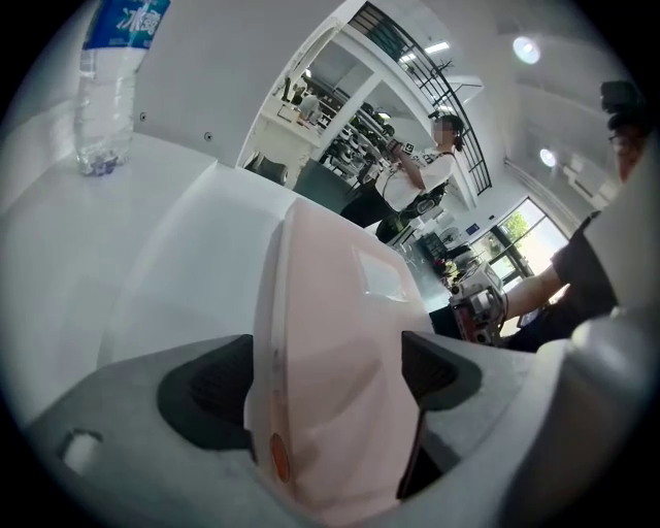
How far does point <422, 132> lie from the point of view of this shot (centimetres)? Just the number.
304
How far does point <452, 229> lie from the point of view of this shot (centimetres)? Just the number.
409
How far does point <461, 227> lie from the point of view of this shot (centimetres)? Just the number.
400
